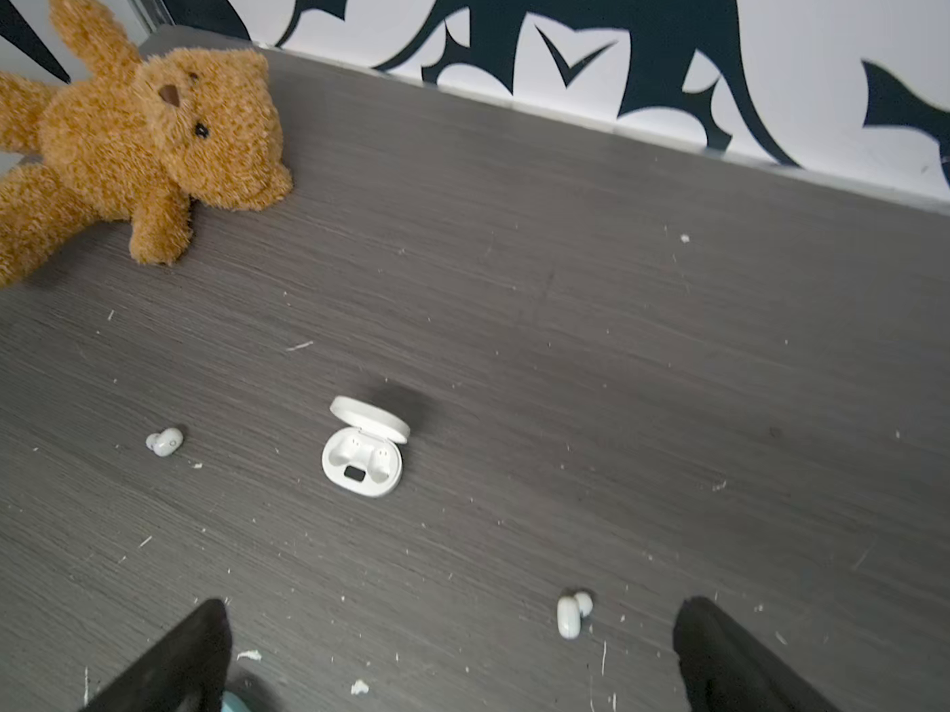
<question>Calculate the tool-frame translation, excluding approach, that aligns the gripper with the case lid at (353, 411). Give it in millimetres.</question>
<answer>69 mm left, 81 mm down</answer>
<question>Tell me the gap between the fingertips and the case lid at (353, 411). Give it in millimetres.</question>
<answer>227 mm</answer>
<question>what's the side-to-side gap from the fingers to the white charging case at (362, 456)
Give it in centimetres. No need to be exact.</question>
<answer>7 cm left</answer>
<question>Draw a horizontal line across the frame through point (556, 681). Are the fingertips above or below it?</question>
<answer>above</answer>
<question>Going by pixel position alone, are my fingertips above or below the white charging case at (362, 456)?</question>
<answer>below</answer>
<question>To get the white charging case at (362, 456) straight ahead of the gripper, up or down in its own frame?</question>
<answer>down</answer>
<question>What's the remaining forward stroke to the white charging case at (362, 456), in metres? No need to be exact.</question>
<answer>0.21 m</answer>
